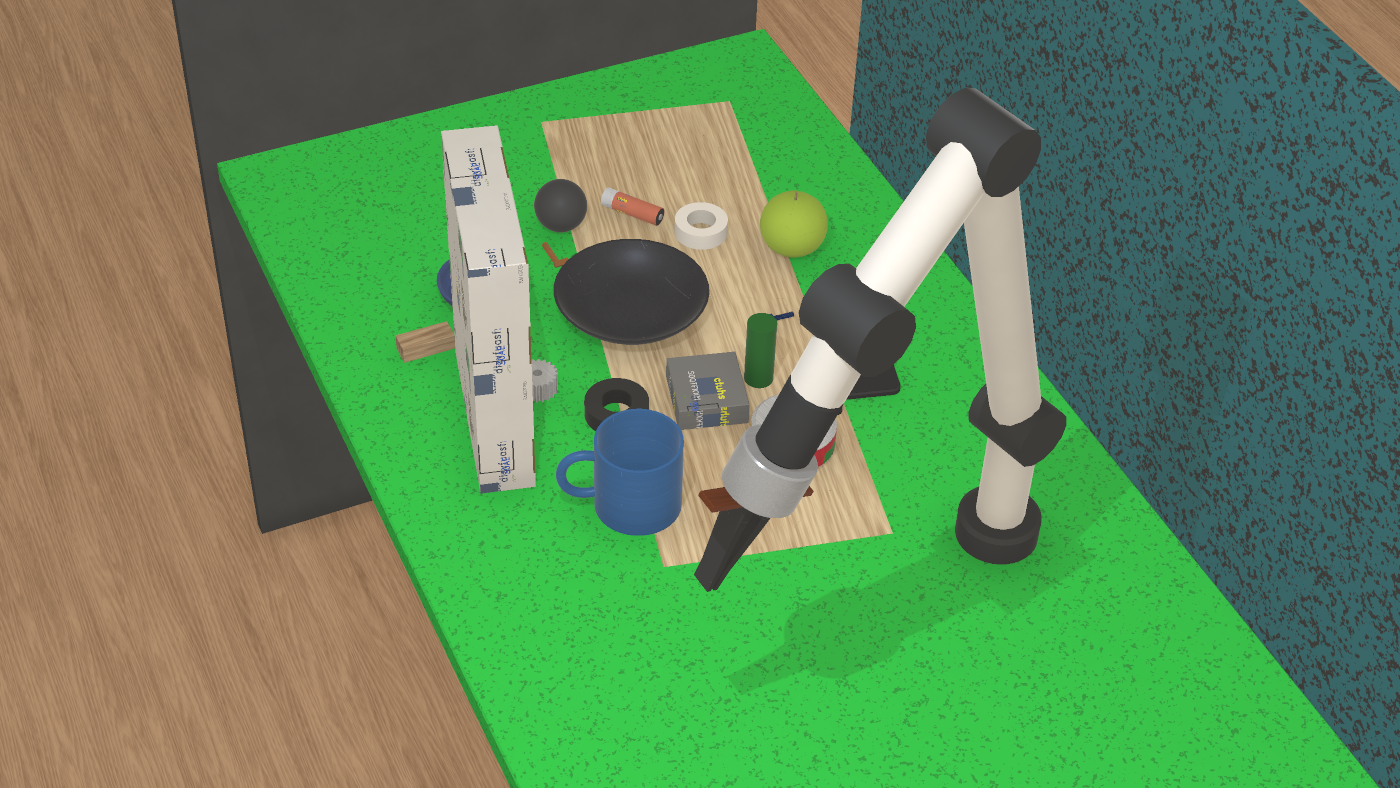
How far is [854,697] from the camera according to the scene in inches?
78.44

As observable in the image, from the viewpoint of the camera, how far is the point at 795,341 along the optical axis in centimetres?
232.6

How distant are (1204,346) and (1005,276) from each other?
0.53 metres

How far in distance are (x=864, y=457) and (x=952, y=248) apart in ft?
2.00

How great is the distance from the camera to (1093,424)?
2536mm

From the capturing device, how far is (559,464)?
6.892 feet

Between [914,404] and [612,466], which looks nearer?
[612,466]

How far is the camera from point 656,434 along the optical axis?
2.14 metres

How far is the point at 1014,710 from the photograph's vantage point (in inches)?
78.23

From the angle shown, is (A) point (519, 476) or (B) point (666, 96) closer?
(A) point (519, 476)

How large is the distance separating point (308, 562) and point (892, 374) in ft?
3.37

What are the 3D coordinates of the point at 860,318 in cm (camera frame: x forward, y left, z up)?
(164.4, -11.9, 5.6)

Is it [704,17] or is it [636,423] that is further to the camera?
[704,17]

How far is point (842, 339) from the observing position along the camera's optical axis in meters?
1.65

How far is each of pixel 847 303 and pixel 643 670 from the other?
502 mm

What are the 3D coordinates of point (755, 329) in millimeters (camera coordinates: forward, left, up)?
(2224, -56, 65)

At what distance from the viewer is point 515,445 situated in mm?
2120
